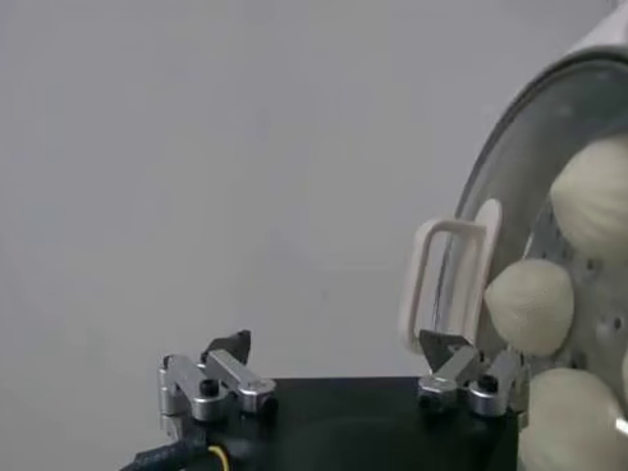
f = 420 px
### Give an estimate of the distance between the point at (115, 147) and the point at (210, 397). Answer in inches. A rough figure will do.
21 inches

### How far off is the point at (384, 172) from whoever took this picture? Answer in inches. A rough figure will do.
23 inches

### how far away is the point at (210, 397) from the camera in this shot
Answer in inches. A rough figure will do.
6 inches

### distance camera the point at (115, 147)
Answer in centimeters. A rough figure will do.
60 centimeters

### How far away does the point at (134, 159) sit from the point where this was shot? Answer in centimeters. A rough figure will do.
60 centimeters

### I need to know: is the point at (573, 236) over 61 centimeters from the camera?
No

